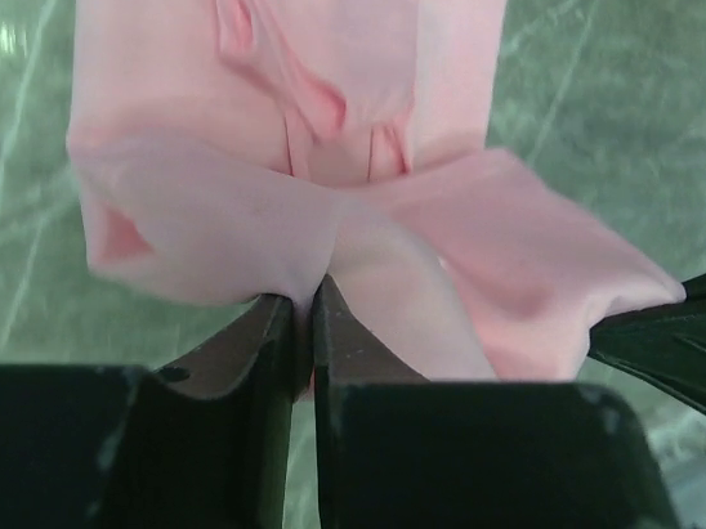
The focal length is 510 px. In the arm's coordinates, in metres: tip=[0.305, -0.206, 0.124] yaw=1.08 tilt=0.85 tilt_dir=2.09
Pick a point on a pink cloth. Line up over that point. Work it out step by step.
Pink cloth: at (284, 68)
Going straight down, the gripper lands at: (196, 221)
Error right in the picture ≈ 0.042 m
Error up in the picture ≈ 0.072 m
Picture right, in the arm's axes = (cos(yaw), sin(yaw)) = (cos(1.08), sin(1.08)) = (0.471, 0.882)
Picture up, in the arm's axes = (-sin(yaw), cos(yaw)) = (-0.882, 0.471)
Move = error right × picture right + error up × picture up = 0.042 × (0.471, 0.882) + 0.072 × (-0.882, 0.471) = (-0.044, 0.071) m
Goal = tip + move = (0.305, -0.206) + (-0.044, 0.071) = (0.261, -0.135) m
Length of the move = √((-0.044)² + 0.071²) = 0.084 m
Lined up already (within 0.02 m)? 0.084 ≥ 0.02, so no
